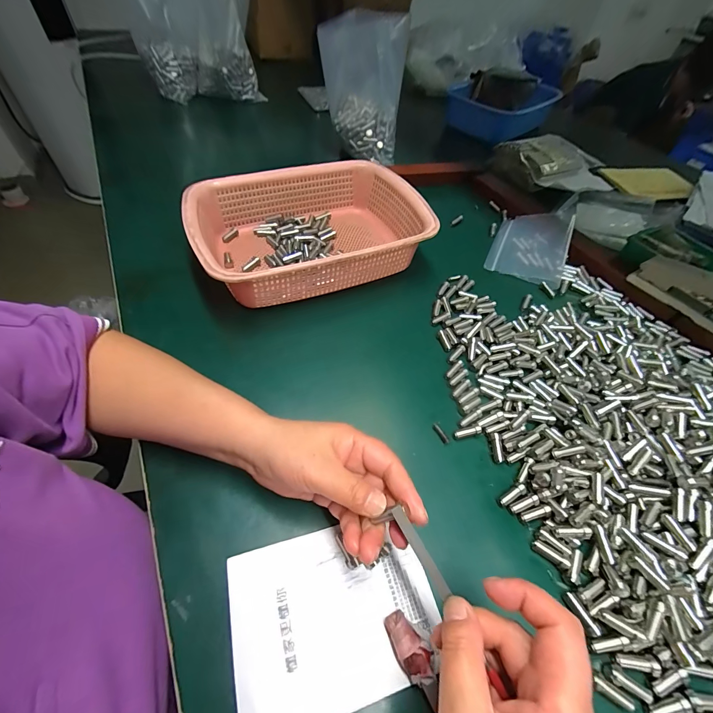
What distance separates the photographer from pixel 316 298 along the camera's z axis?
44.2 centimetres

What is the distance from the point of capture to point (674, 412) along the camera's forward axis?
12.81 inches

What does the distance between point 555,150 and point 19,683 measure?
3.044 feet

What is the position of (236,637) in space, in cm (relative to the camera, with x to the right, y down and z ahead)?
(-8.0, 18.8, 22.5)

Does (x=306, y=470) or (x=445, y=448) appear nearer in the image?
(x=306, y=470)

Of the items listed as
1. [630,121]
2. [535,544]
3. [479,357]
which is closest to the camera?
[535,544]

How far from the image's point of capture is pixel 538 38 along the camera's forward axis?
1.88 metres

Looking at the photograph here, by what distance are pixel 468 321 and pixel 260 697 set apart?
389mm

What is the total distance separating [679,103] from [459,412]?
220.7cm

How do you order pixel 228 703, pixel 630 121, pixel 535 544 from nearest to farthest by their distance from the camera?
pixel 228 703
pixel 535 544
pixel 630 121

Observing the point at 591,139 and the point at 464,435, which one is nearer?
the point at 464,435

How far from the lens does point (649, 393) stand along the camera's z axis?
0.34 meters

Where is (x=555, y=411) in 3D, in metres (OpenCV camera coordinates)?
(0.203, 0.056, 0.343)

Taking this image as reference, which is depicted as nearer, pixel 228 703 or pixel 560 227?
pixel 228 703

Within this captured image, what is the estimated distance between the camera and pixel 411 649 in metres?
0.22

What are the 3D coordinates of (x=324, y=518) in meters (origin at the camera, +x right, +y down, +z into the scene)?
(-0.027, 0.134, 0.277)

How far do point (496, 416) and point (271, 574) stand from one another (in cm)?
24.2

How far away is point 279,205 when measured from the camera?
1.760 feet

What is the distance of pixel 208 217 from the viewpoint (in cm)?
48.7

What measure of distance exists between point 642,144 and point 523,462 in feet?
7.26

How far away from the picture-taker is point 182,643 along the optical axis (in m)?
0.22

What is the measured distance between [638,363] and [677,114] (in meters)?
2.04

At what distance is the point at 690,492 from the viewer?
10.87 inches
